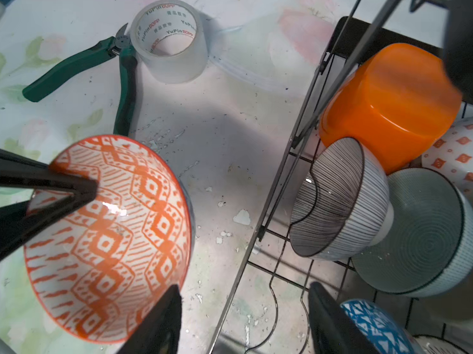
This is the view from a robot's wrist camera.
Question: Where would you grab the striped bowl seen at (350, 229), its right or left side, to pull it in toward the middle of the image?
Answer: left

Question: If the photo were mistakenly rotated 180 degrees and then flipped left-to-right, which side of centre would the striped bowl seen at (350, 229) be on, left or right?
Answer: right

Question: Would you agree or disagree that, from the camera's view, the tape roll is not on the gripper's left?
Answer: disagree

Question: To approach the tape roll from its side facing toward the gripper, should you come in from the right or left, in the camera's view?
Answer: right

